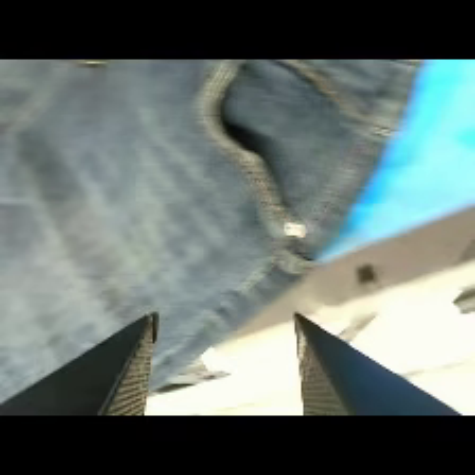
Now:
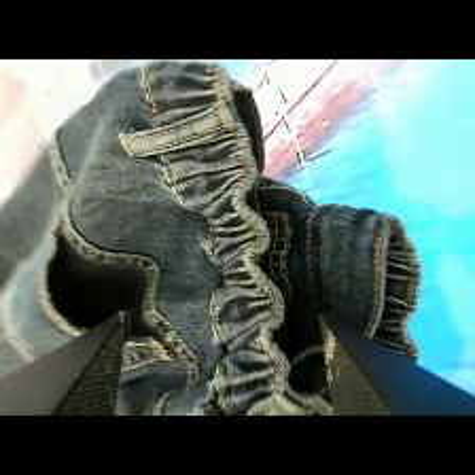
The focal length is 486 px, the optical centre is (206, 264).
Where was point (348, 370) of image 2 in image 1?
on the gripper
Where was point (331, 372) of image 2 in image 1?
on the gripper
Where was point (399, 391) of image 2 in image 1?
on the gripper
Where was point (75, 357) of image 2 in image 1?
on the gripper
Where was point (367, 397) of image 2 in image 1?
on the gripper
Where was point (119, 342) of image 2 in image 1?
on the gripper
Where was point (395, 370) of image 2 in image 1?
on the gripper
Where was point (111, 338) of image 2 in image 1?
on the gripper
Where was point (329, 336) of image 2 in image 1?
on the gripper
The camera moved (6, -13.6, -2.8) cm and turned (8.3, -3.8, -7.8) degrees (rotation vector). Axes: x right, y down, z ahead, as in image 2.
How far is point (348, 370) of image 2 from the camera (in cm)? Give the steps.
In image 1: it moves with the camera, so can't triangulate
Depth: about 13.8 cm
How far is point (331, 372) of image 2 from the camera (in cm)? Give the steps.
In image 1: it moves with the camera, so can't triangulate
Depth: about 15.4 cm
